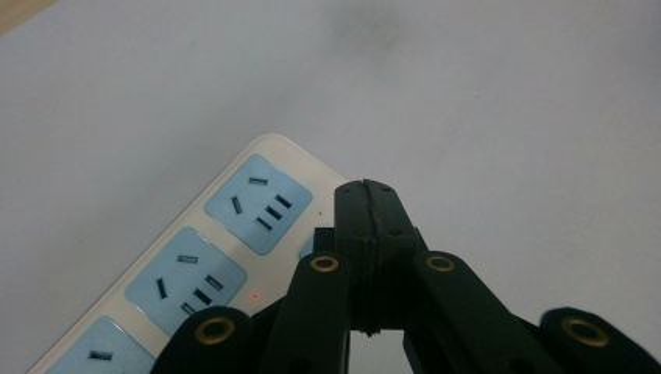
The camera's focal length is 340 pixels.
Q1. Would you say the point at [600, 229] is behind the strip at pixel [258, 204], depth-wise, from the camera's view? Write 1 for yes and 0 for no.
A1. 1

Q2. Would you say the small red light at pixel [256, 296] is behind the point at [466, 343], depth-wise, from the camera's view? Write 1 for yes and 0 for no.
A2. 1

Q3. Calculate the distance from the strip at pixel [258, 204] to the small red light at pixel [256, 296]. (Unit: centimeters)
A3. 3.7

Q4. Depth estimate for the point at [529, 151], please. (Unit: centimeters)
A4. 19.9

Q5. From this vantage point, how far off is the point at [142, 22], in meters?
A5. 0.208

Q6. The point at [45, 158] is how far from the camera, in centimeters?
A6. 17.2

